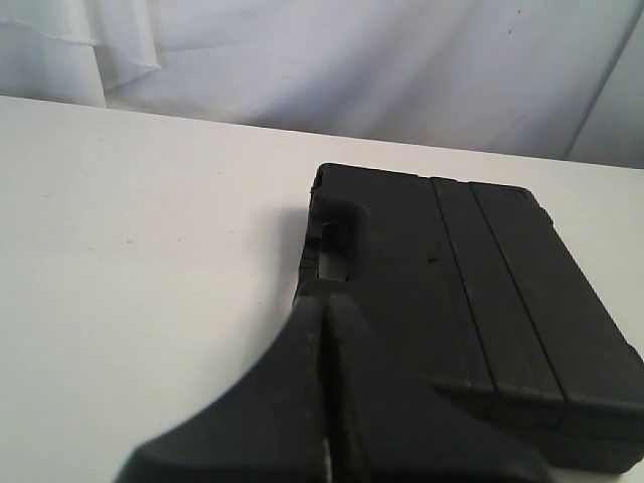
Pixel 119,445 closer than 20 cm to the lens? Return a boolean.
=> false
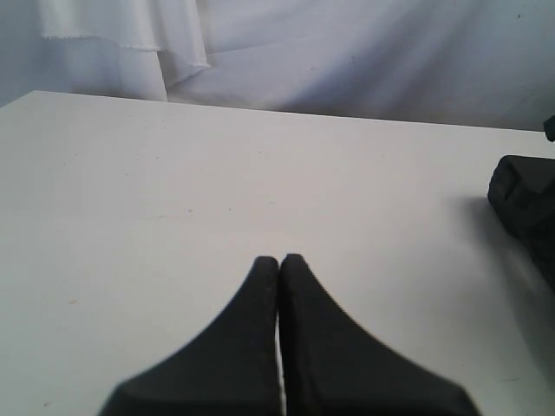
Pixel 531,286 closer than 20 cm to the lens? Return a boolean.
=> false
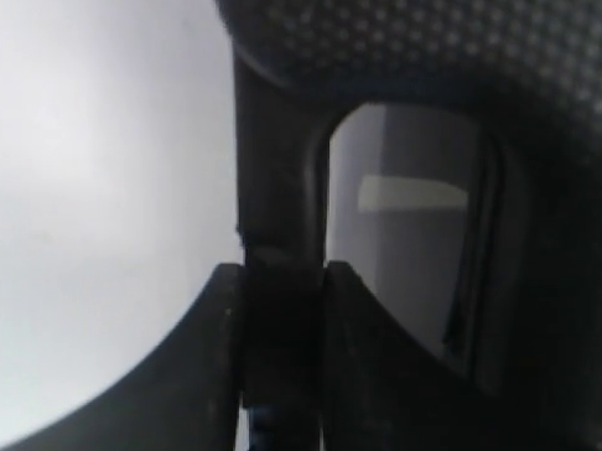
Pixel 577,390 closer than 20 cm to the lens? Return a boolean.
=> true
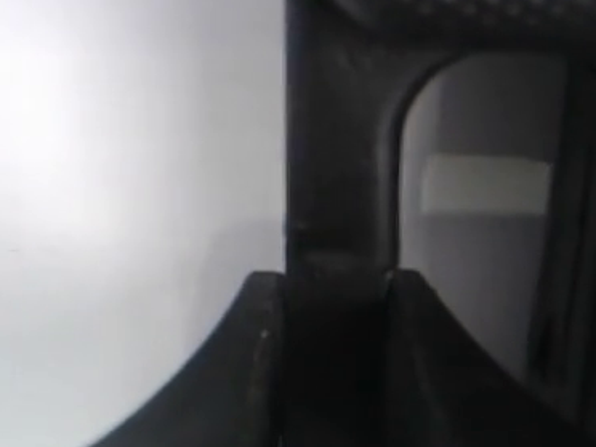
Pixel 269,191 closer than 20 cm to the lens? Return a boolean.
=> true
